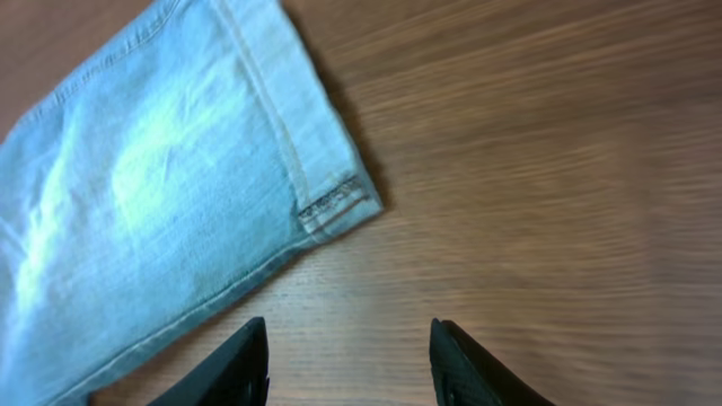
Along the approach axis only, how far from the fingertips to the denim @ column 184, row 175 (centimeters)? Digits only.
13.6
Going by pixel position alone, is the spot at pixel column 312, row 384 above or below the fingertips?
below
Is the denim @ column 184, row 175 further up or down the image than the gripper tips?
up
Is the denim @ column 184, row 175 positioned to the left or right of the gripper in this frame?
left
